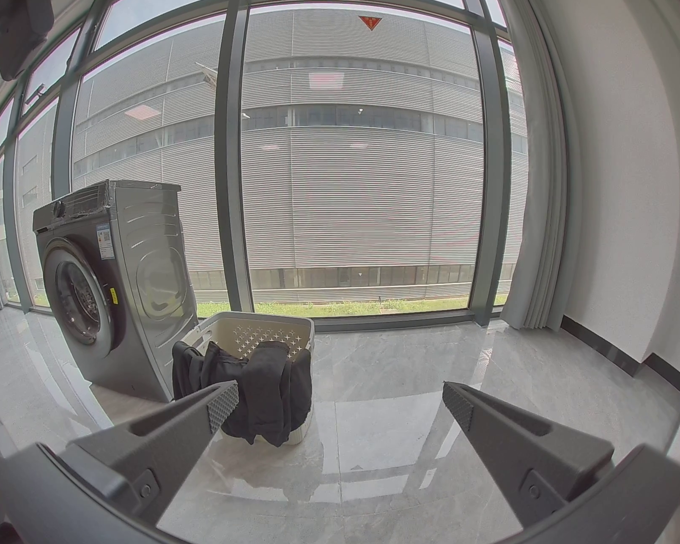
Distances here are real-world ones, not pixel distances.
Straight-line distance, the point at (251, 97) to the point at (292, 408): 135.8 cm.
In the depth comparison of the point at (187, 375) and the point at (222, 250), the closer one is the point at (187, 375).
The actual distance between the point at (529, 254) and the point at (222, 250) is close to 167.3 cm.
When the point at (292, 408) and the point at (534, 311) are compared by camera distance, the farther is the point at (534, 311).
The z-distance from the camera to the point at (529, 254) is 103.7 cm.
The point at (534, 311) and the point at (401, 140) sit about 130.2 cm from each other.
